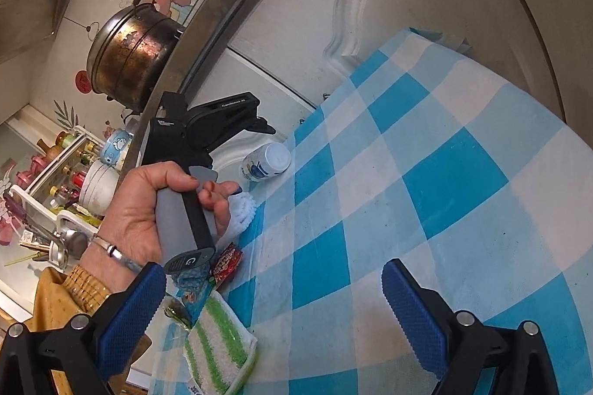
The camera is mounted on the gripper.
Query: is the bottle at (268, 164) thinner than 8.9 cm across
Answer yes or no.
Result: yes
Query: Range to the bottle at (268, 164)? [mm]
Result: around 322 mm
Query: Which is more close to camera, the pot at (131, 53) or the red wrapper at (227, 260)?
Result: the red wrapper
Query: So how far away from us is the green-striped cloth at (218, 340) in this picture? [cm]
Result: around 20.5 cm
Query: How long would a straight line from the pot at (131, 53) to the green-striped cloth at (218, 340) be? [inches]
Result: around 22.2 in
